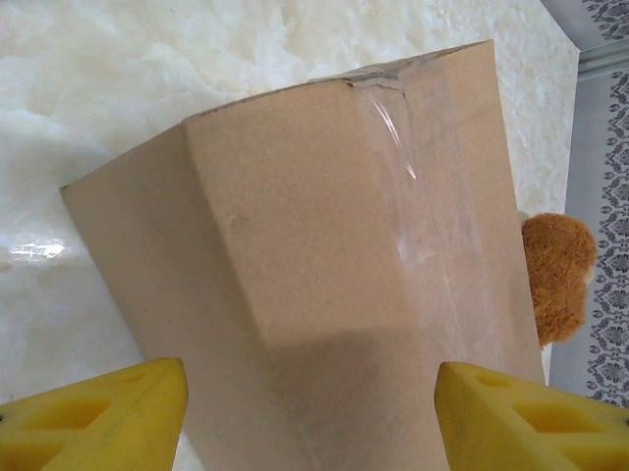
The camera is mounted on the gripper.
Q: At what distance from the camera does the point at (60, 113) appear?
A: 198mm
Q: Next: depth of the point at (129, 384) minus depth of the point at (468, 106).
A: -57mm
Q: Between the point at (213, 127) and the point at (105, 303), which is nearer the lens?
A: the point at (213, 127)
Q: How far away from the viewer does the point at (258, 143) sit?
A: 81mm
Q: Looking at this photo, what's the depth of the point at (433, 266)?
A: 123mm
